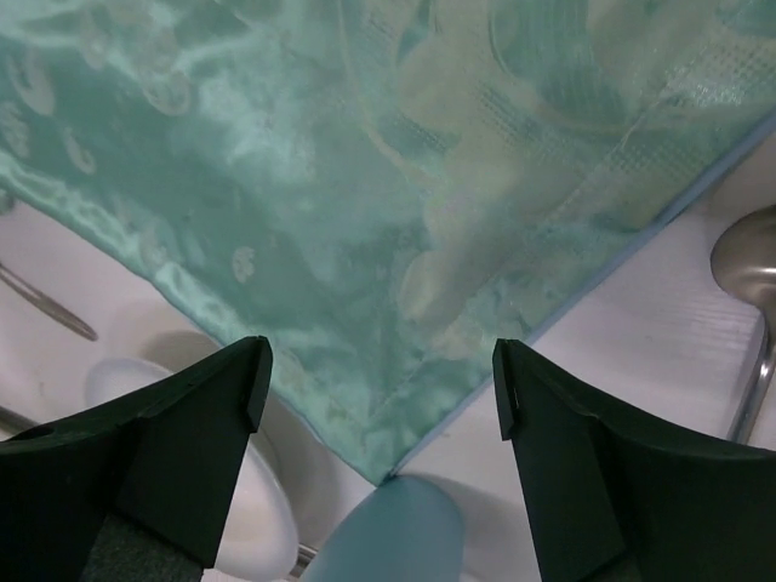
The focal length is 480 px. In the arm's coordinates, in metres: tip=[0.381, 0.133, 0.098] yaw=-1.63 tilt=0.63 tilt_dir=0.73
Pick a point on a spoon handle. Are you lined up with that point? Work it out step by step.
Spoon handle: pixel (755, 391)
Going straight down, the gripper lands at: (465, 265)
Error right in the picture ≈ 0.117 m
Error up in the picture ≈ -0.031 m
Picture right, in the arm's axes = (cos(yaw), sin(yaw)) = (cos(-1.63), sin(-1.63)) = (-0.059, -0.998)
Picture up, in the arm's axes = (-sin(yaw), cos(yaw)) = (0.998, -0.059)
Move = error right · picture right + error up · picture up = 0.117 · (-0.059, -0.998) + (-0.031) · (0.998, -0.059) = (-0.038, -0.115) m
New position = tip + move = (0.381, 0.133) + (-0.038, -0.115) = (0.343, 0.018) m
Distance to move = √((-0.038)² + (-0.115)²) = 0.121 m
Lined up (within 0.02 m)? 0.121 ≥ 0.02, so no
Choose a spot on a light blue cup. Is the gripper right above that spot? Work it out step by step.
Light blue cup: pixel (403, 534)
Going straight down, the gripper lands at: (465, 265)
Error right in the picture ≈ -0.014 m
Error up in the picture ≈ -0.144 m
Picture right, in the arm's axes = (cos(yaw), sin(yaw)) = (cos(-1.63), sin(-1.63)) = (-0.059, -0.998)
Picture up, in the arm's axes = (-sin(yaw), cos(yaw)) = (0.998, -0.059)
Move = error right · picture right + error up · picture up = -0.014 · (-0.059, -0.998) + (-0.144) · (0.998, -0.059) = (-0.143, 0.022) m
New position = tip + move = (0.381, 0.133) + (-0.143, 0.022) = (0.238, 0.155) m
Distance to move = √((-0.143)² + 0.022²) = 0.145 m
Lined up (within 0.02 m)? 0.145 ≥ 0.02, so no
